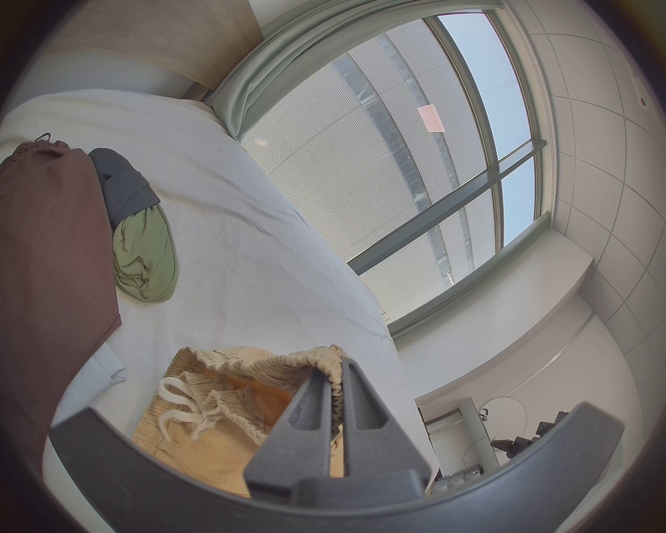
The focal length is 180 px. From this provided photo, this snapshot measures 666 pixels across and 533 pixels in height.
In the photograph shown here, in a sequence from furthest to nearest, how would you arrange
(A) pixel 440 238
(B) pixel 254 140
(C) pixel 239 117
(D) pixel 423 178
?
(A) pixel 440 238
(D) pixel 423 178
(B) pixel 254 140
(C) pixel 239 117

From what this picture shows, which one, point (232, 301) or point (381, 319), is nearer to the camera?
point (232, 301)

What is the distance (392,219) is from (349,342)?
1136 millimetres

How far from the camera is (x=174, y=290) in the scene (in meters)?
0.211

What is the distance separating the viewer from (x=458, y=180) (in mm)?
1276

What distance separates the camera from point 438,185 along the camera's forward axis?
129.1cm

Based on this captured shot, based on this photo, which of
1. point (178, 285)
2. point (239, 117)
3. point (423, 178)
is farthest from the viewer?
point (423, 178)

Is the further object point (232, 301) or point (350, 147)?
point (350, 147)

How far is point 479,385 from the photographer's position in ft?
5.084

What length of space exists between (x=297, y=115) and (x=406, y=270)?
1523mm

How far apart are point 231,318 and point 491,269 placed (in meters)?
2.369

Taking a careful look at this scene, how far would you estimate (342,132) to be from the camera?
3.219ft

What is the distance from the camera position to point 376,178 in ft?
3.956

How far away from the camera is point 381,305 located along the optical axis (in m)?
1.892

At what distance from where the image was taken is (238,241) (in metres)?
0.414

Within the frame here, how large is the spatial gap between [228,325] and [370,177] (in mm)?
1267

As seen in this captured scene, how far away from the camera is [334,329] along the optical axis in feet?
1.950

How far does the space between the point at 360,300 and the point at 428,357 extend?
4.107ft

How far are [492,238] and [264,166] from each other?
7.644ft

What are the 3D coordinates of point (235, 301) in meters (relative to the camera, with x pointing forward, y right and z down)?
(0.311, -0.184, 0.066)

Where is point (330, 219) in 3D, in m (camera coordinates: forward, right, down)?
(1.348, -0.021, -0.356)

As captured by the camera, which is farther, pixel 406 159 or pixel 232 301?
pixel 406 159

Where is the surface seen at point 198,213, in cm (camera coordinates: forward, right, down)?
(33.0, -29.4, -11.5)
